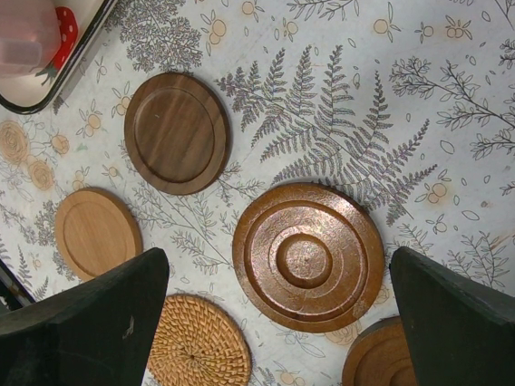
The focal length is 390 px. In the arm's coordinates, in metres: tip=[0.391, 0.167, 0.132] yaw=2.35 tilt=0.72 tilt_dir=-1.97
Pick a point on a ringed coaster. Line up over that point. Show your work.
Ringed coaster: pixel (307, 249)
Spot straight below the gripper: (338, 196)
Error right in the image ≈ -0.022 m
Error up in the image ≈ -0.040 m
Image right, in the arm's axes = (cos(yaw), sin(yaw)) = (cos(2.35), sin(2.35)) = (-0.703, 0.711)
Image up, in the arm's axes = (-sin(yaw), cos(yaw)) = (-0.711, -0.703)
Move = error right * image right + error up * image up = -0.022 * (-0.703, 0.711) + (-0.040) * (-0.711, -0.703) = (0.044, 0.012) m
Target = tip + move = (0.391, 0.167) + (0.044, 0.012) = (0.435, 0.179) m
Length of the move = sqrt(0.044^2 + 0.012^2) = 0.046 m
Lined up already (within 0.02 m)? 0.046 >= 0.02, so no
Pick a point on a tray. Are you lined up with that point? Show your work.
Tray: pixel (24, 93)
Spot straight below the gripper: (338, 196)
Error right in the image ≈ -0.266 m
Error up in the image ≈ 0.073 m
Image right, in the arm's axes = (cos(yaw), sin(yaw)) = (cos(2.35), sin(2.35)) = (-0.703, 0.711)
Image up, in the arm's axes = (-sin(yaw), cos(yaw)) = (-0.711, -0.703)
Move = error right * image right + error up * image up = -0.266 * (-0.703, 0.711) + 0.073 * (-0.711, -0.703) = (0.135, -0.240) m
Target = tip + move = (0.391, 0.167) + (0.135, -0.240) = (0.526, -0.073) m
Length of the move = sqrt(0.135^2 + (-0.240)^2) = 0.275 m
Lined up (within 0.02 m)? 0.275 >= 0.02, so no
